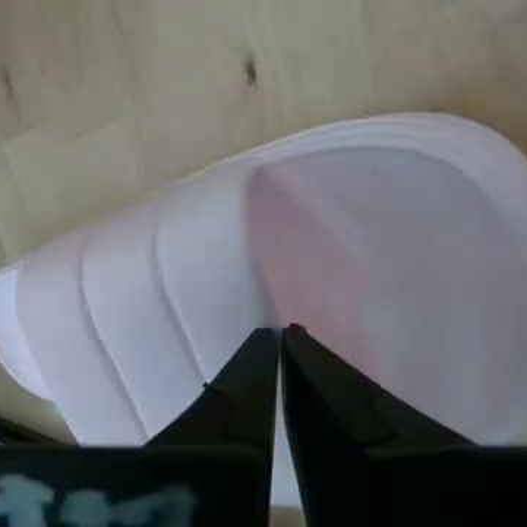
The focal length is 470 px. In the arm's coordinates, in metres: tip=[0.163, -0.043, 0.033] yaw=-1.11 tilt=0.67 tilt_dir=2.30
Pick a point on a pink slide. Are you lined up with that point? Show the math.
Pink slide: pixel (369, 232)
Spot straight below the gripper: (321, 305)
Gap right in the image ≈ 0.006 m
Gap up in the image ≈ 0.018 m
Image right, in the arm's axes = (cos(yaw), sin(yaw)) = (cos(-1.11), sin(-1.11)) = (0.445, -0.896)
Image up, in the arm's axes = (-sin(yaw), cos(yaw)) = (0.896, 0.445)
Move = gap right × image right + gap up × image up = 0.006 × (0.445, -0.896) + 0.018 × (0.896, 0.445) = (0.019, 0.003) m
New position = tip + move = (0.163, -0.043) + (0.019, 0.003) = (0.182, -0.040) m
Distance to move = √(0.019² + 0.003²) = 0.019 m
Lined up (within 0.02 m)? 0.019 < 0.02, so yes
